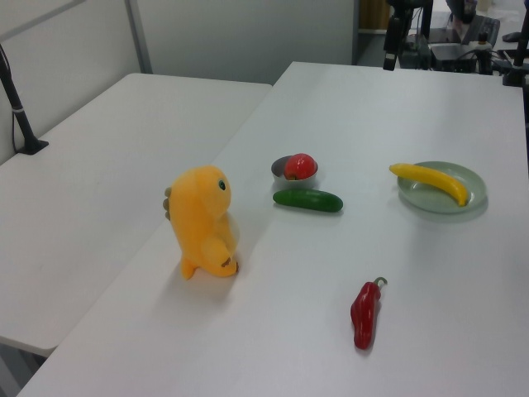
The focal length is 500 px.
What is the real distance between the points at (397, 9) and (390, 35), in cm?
5.2
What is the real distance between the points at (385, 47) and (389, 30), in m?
0.032
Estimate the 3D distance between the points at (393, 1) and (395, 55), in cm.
9.8
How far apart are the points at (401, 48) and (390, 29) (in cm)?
13.5
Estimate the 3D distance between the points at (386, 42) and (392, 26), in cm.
3.1
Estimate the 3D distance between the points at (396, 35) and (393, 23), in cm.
2.1
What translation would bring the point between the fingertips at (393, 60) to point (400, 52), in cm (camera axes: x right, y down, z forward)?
2.3, -2.5, 2.8
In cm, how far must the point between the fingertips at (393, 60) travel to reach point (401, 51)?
4.4
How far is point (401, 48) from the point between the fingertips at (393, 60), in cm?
4.5
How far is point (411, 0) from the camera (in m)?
0.924
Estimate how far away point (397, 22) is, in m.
0.922
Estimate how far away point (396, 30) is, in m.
0.929
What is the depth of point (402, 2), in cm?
92.8
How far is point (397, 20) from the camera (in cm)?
92.3
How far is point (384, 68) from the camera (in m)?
0.998
